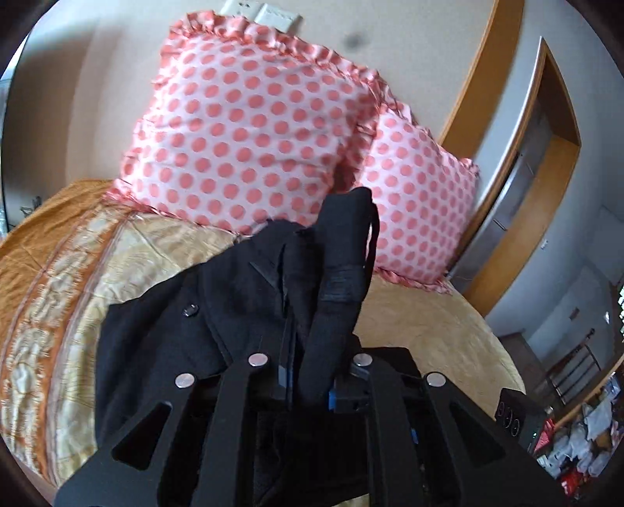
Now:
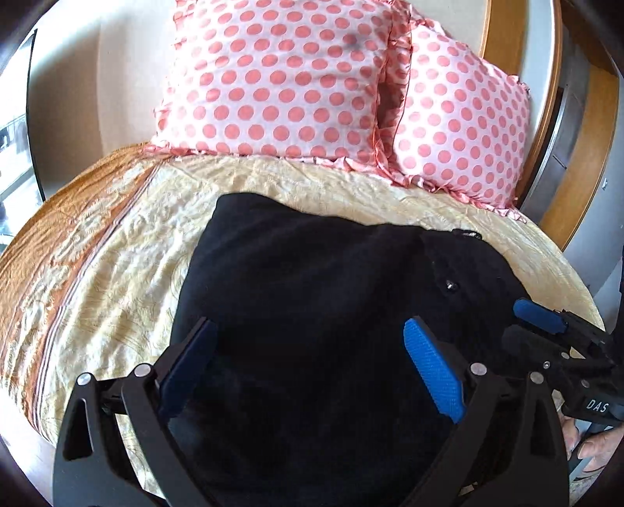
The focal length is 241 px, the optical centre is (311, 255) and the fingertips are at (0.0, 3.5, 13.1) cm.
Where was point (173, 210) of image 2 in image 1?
[141, 288]
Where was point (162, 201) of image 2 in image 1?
[129, 275]
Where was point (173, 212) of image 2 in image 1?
[141, 290]
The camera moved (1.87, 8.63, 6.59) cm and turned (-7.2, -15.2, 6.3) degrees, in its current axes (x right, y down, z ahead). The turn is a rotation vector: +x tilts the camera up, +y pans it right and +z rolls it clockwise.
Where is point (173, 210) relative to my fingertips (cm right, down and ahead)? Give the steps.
Match in image 1: (141, 288)
Lens distortion: too large to triangulate
Depth by eye ≈ 25.6 cm
Right of the camera ≈ -17.0 cm
Down from the camera ≈ -5.6 cm
From the fingertips = (right, down, depth) - fingertips = (-17.0, -5.6, 25.6) - (0.0, 3.5, 13.1) = (-17.0, -9.1, 12.5) cm
Would the fingertips close on that exact spot? no
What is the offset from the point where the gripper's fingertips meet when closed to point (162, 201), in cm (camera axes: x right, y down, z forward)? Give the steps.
Match in image 1: (129, 275)
Lens distortion: too large to triangulate
Depth by eye ≈ 26.6 cm
Right of the camera ≈ -19.7 cm
Down from the camera ≈ -7.1 cm
From the fingertips = (right, down, depth) - fingertips = (-19.7, -7.1, 26.6) - (0.0, 3.5, 13.1) = (-19.7, -10.6, 13.5) cm
Would the fingertips close on that exact spot? no
